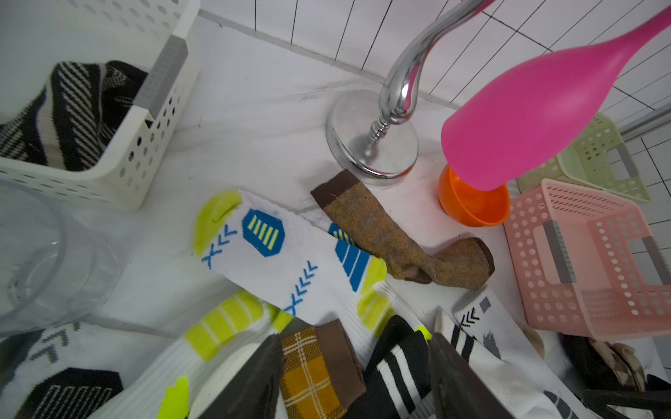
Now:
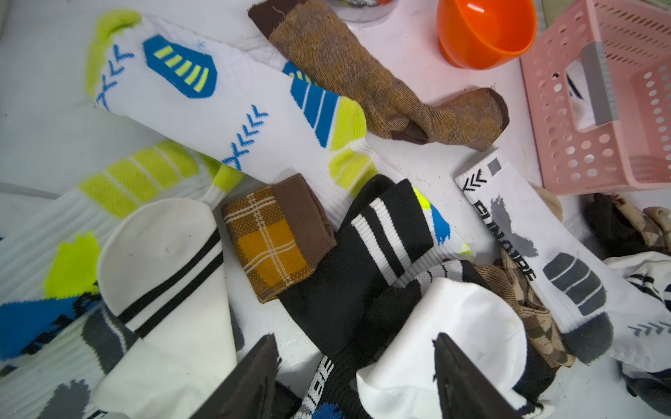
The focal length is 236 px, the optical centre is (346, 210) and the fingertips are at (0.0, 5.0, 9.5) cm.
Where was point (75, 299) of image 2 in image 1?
out of view
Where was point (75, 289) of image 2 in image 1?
out of view
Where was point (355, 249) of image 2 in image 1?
[379, 391]
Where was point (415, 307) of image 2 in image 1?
out of view
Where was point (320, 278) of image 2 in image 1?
[349, 417]
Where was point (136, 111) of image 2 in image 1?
[230, 272]
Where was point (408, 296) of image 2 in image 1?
out of view
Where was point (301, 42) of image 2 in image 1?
[346, 215]
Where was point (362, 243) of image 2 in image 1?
[385, 386]
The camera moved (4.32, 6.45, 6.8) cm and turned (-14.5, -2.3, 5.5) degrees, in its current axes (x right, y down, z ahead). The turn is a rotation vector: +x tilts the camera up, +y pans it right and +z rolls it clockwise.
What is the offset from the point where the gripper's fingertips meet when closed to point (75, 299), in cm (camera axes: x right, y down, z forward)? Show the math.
In image 1: out of view, so can't triangulate
Depth ≈ 12.4 cm
Right of the camera ≈ -14.3 cm
Down from the camera ≈ 4.4 cm
From the fingertips = (right, down, depth) - fingertips = (-14.3, 4.4, 12.4) - (0.0, 5.0, 9.5) = (-14.3, -0.6, 2.9) cm
If I closed now, would that point be between the fingertips? no
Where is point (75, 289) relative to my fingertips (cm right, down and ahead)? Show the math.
In image 1: out of view, so can't triangulate
Depth ≈ 12.5 cm
Right of the camera ≈ -14.4 cm
Down from the camera ≈ 3.9 cm
From the fingertips = (right, down, depth) - fingertips = (-14.4, 3.9, 12.5) - (0.0, 5.0, 9.5) = (-14.4, -1.1, 3.0) cm
If I closed now, would that point be between the fingertips? no
